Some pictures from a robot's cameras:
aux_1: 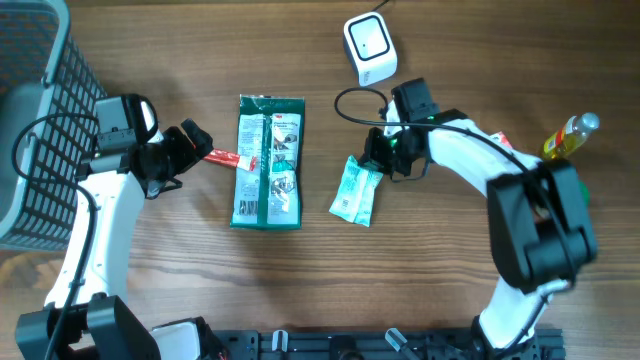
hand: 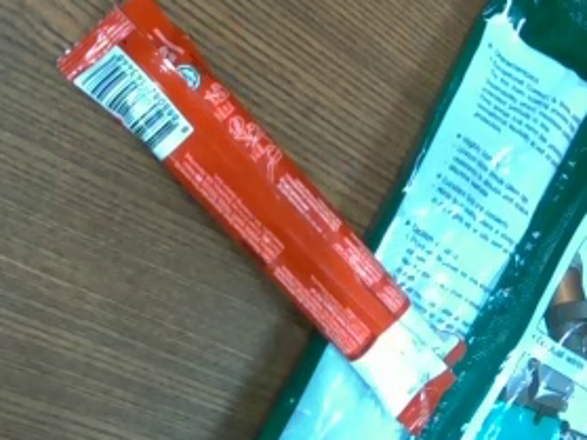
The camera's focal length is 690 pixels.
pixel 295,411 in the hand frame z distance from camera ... 22 cm
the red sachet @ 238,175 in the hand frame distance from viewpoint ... 20 cm
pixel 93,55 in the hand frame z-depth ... 19 cm
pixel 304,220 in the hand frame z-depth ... 21 cm
